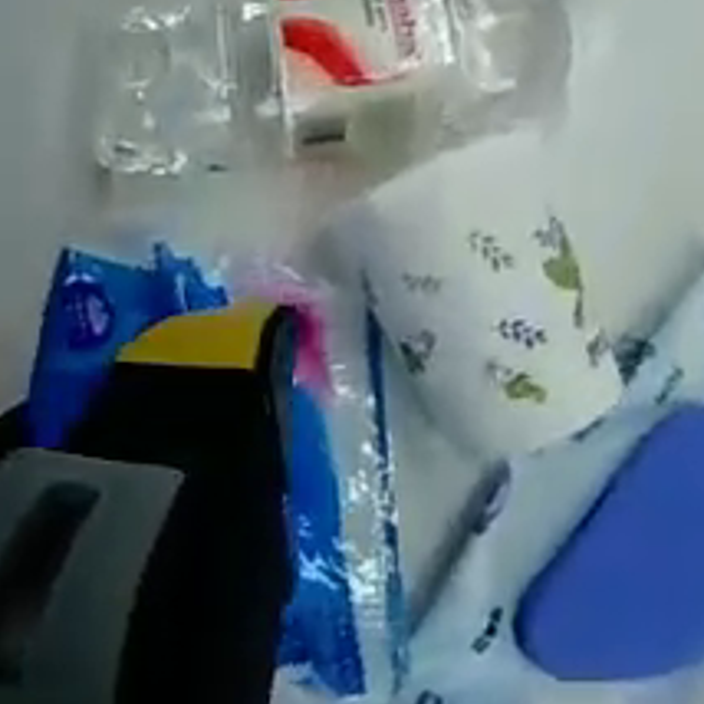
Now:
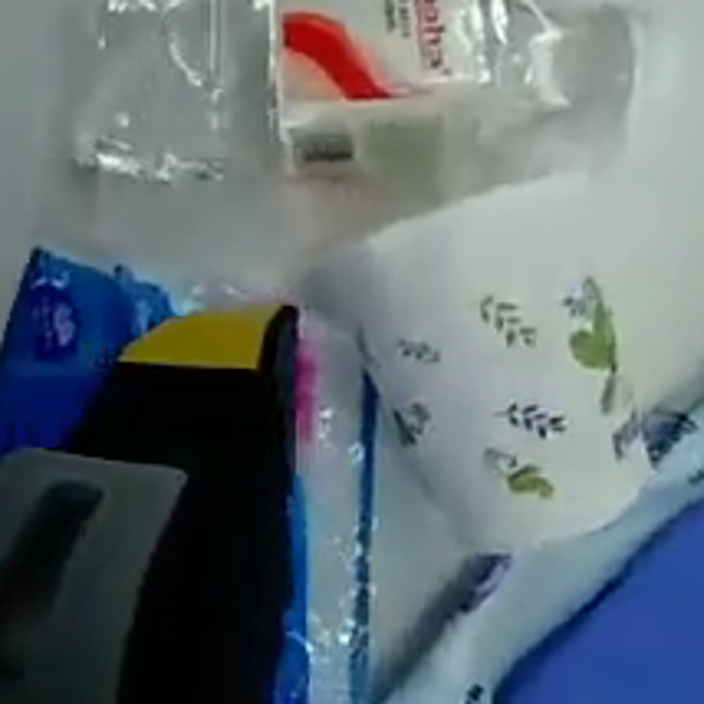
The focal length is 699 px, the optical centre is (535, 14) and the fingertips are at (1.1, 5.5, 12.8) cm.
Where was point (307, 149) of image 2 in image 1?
[306, 133]
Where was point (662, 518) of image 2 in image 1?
[637, 435]
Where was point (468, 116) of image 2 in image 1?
[434, 98]
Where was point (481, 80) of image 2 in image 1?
[447, 63]
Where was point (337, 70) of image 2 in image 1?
[329, 63]
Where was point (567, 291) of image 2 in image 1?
[536, 225]
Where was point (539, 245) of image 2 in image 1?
[511, 189]
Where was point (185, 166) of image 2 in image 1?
[194, 160]
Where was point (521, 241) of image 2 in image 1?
[497, 185]
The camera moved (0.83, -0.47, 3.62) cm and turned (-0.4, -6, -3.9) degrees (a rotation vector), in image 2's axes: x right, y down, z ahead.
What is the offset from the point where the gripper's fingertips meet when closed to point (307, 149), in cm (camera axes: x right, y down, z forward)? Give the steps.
In image 1: (306, 133)
Lens distortion: small
Without the rotation = (306, 133) rotated by (0.4, 6, 3.9) degrees = (378, 112)
Disparity in x = 378 - 307 = 71 px
Pixels from centre = 378 - 535 = -157 px
Depth = (focal length * move right - pixels from centre * move ahead) / disparity = (699 * 0.83 - (-157) * 3.62) / 71 = (580.17 - (-568.34)) / 71 = 1148.51 / 71 = 16.2 cm
Right of the camera: about -5.6 cm
Down from the camera: about 3.3 cm
Offset = (right, down, depth) - fingertips = (-5.6, 3.3, 16.2) - (1.1, 5.5, 12.8) = (-6.7, -2.2, 3.4) cm
Between the fingers? no
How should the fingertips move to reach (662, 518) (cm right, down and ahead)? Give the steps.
In image 1: (637, 435)
Lens distortion: too large to triangulate
Depth by eye: about 16.0 cm
Right of the camera: about 3.7 cm
Down from the camera: about 14.5 cm
Offset = (right, down, depth) - fingertips = (3.7, 14.5, 16.0) - (1.1, 5.5, 12.8) = (2.6, 9.0, 3.2) cm
Between the fingers? no
